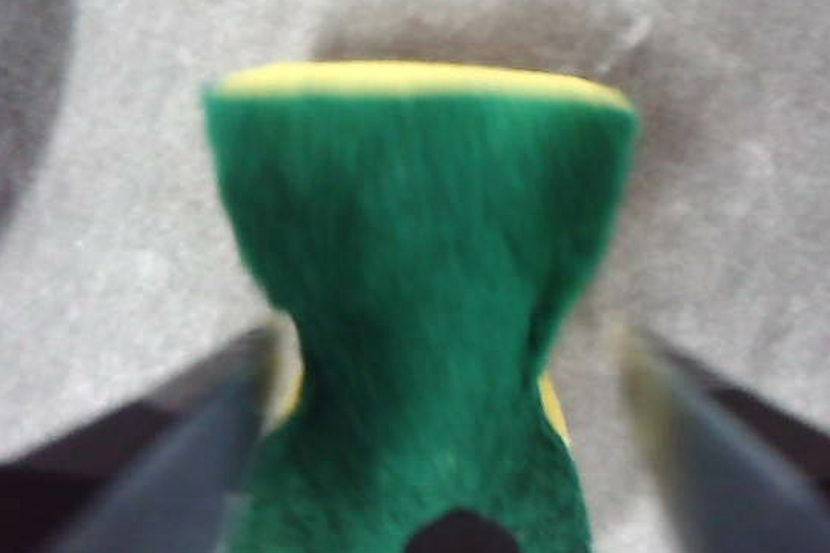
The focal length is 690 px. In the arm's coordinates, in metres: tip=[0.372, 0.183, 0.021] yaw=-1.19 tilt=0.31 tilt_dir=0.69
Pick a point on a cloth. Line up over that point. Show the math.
Cloth: at (421, 295)
Where the gripper would land: (449, 334)
Error right in the image ~ -0.002 m
Error up in the image ~ 0.014 m
Image right, in the arm's axes = (cos(yaw), sin(yaw)) = (cos(-1.19), sin(-1.19)) = (0.372, -0.928)
Image up, in the arm's axes = (-sin(yaw), cos(yaw)) = (0.928, 0.372)
Move = error right * image right + error up * image up = -0.002 * (0.372, -0.928) + 0.014 * (0.928, 0.372) = (0.012, 0.007) m
Target = tip + move = (0.372, 0.183) + (0.012, 0.007) = (0.384, 0.190) m
Distance to move = sqrt(0.012**2 + 0.007**2) = 0.014 m
Lined up before moving (within 0.02 m)? 0.014 < 0.02, so yes
